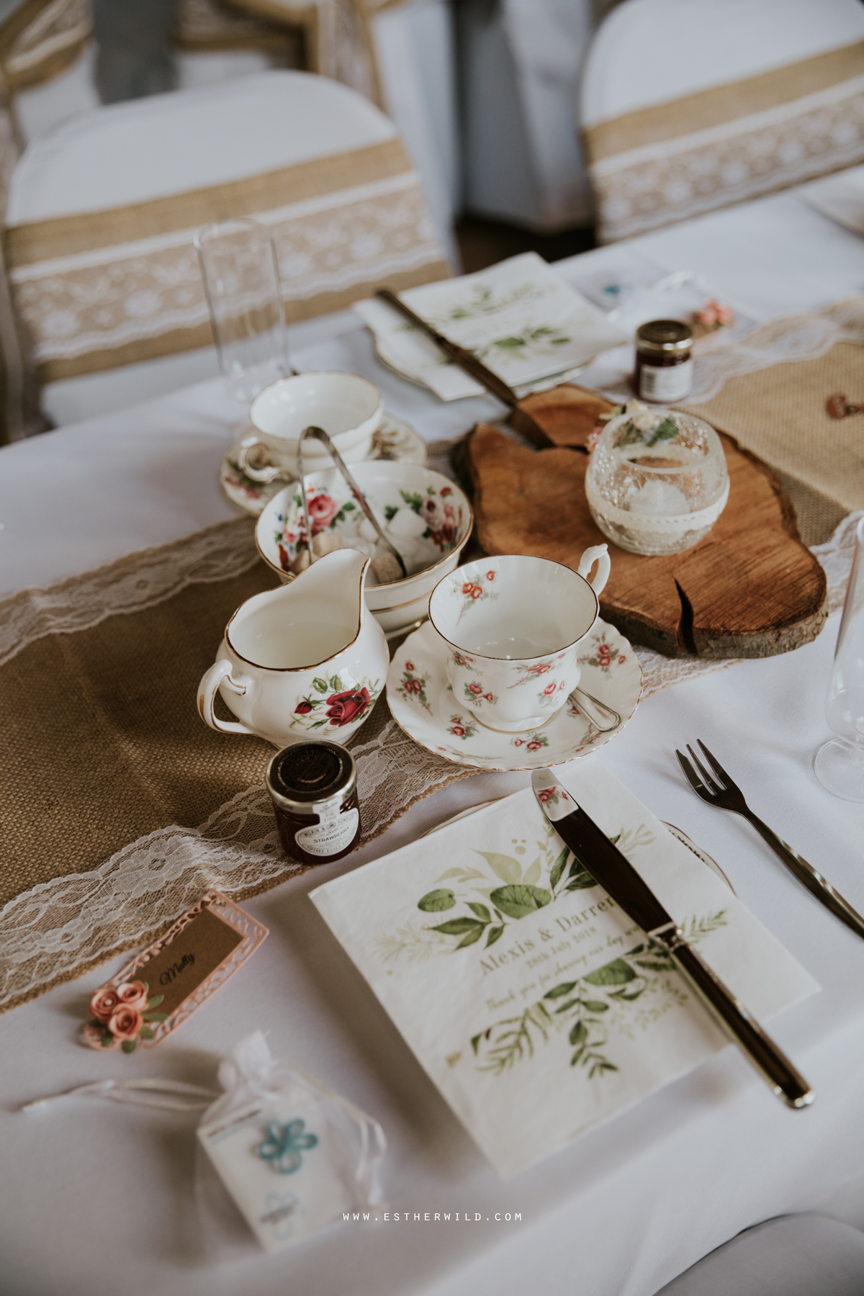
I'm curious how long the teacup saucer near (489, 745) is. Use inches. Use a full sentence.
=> Taking its longest dimension, the teacup saucer near (489, 745) measures about 5.1 in.
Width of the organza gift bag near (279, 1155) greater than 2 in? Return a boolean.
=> True
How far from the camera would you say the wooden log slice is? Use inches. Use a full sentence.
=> Measured from the camera, the wooden log slice is 29.7 in away.
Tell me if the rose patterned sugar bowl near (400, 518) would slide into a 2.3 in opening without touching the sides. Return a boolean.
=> False
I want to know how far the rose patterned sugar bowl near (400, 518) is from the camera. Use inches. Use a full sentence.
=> The distance from the camera to the rose patterned sugar bowl near (400, 518) is 31.7 in.
